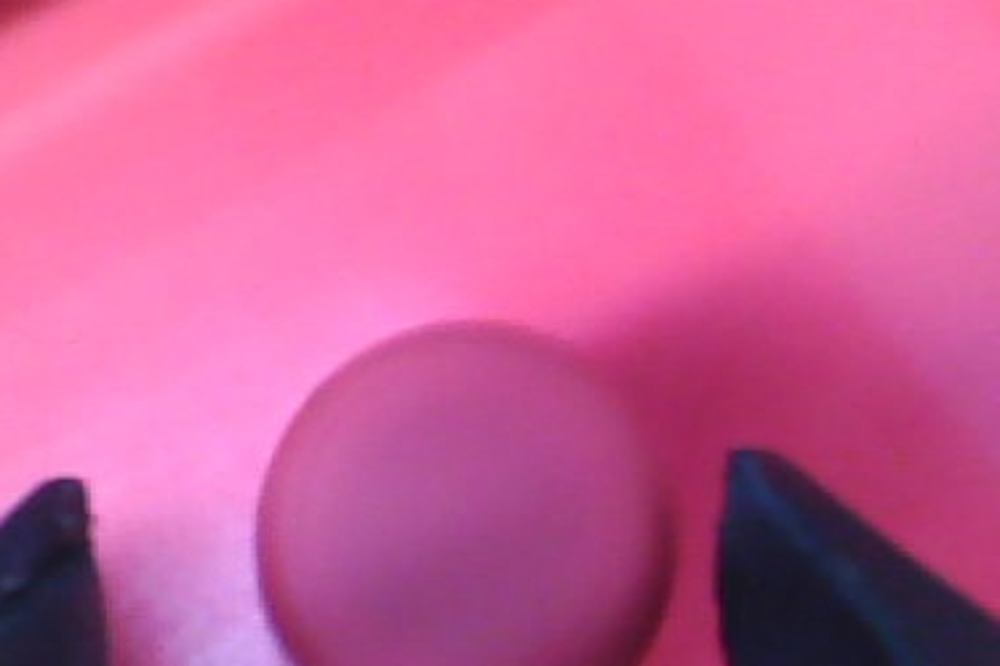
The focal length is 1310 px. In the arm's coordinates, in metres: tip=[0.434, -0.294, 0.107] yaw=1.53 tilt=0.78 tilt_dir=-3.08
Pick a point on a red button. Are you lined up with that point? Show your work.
Red button: pixel (465, 534)
Where the gripper would land if lowered vertically: (432, 571)
Error right in the image ≈ 0.004 m
Error up in the image ≈ 0.003 m
Image right, in the arm's axes = (cos(yaw), sin(yaw)) = (cos(1.53), sin(1.53)) = (0.041, 0.999)
Image up, in the arm's axes = (-sin(yaw), cos(yaw)) = (-0.999, 0.041)
Move = error right · image right + error up · image up = 0.004 · (0.041, 0.999) + 0.003 · (-0.999, 0.041) = (-0.003, 0.004) m
New position = tip + move = (0.434, -0.294) + (-0.003, 0.004) = (0.431, -0.290) m
Length of the move = √((-0.003)² + 0.004²) = 0.005 m
Lined up (within 0.02 m)? 0.005 < 0.02, so yes
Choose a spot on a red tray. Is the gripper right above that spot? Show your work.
Red tray: pixel (670, 51)
Where the gripper would land if lowered vertically: (432, 571)
Error right in the image ≈ 0.035 m
Error up in the image ≈ 0.092 m
Image right, in the arm's axes = (cos(yaw), sin(yaw)) = (cos(1.53), sin(1.53)) = (0.041, 0.999)
Image up, in the arm's axes = (-sin(yaw), cos(yaw)) = (-0.999, 0.041)
Move = error right · image right + error up · image up = 0.035 · (0.041, 0.999) + 0.092 · (-0.999, 0.041) = (-0.090, 0.039) m
New position = tip + move = (0.434, -0.294) + (-0.090, 0.039) = (0.344, -0.255) m
Length of the move = √((-0.090)² + 0.039²) = 0.098 m
Lined up (within 0.02 m)? 0.098 ≥ 0.02, so no
